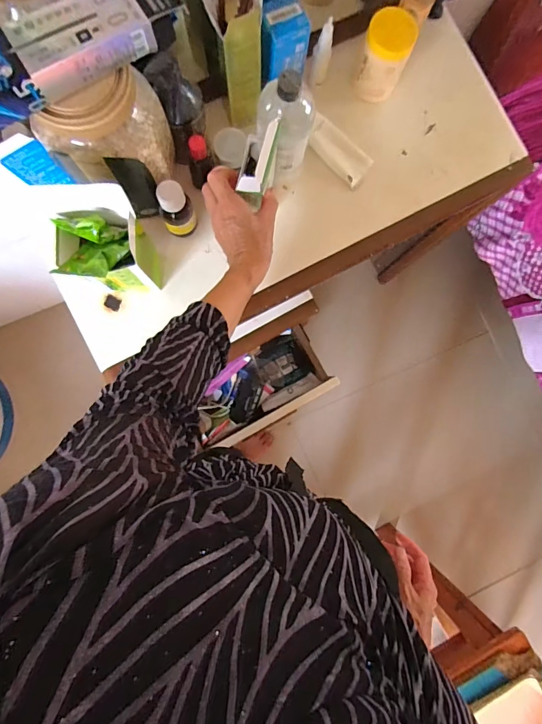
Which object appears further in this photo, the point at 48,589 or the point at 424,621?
the point at 424,621

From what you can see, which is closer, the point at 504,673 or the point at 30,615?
the point at 30,615

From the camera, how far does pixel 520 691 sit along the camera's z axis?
64.5cm

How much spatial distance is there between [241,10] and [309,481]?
47.03 inches

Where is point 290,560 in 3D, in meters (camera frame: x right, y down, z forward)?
(0.012, 0.115, 0.226)

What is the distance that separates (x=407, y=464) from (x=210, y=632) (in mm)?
1320

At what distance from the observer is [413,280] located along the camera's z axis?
1301mm

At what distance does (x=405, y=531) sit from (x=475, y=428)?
442mm

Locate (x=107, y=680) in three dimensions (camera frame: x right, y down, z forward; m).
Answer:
(-0.056, 0.108, 0.134)

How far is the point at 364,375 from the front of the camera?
1342mm

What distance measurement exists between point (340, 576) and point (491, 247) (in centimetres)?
106.9

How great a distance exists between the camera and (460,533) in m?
1.349

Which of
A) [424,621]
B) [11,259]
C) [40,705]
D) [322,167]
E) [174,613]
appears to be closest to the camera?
[40,705]

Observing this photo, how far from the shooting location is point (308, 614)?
20.0 cm

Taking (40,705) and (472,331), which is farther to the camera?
(472,331)

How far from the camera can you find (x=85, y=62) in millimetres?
351

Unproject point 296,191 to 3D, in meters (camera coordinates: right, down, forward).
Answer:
(0.042, -0.275, 0.614)

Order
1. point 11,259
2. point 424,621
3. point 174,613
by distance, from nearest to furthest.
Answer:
point 174,613 → point 424,621 → point 11,259

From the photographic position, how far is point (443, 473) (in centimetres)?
136.4

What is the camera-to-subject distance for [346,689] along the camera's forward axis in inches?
7.29

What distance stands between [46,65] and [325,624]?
0.480 metres

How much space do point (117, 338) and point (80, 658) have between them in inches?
20.25

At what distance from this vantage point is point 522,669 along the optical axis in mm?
664
